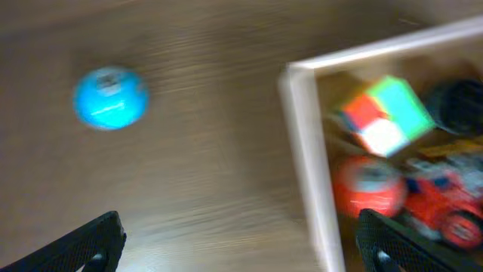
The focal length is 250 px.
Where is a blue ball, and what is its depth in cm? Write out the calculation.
Position in the image: (111, 91)
Opposite edges: (111, 66), (111, 129)
Apparent size = 129 - 66 = 63 px
True size: about 6.0 cm
Distance from the camera = focal length * true size / apparent size = 250 * 6.0 / 63 = 23.8 cm
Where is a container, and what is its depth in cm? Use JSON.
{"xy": [433, 55], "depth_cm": 24.5}
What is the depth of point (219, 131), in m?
0.28
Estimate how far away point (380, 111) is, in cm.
21.0
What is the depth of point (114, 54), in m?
0.28
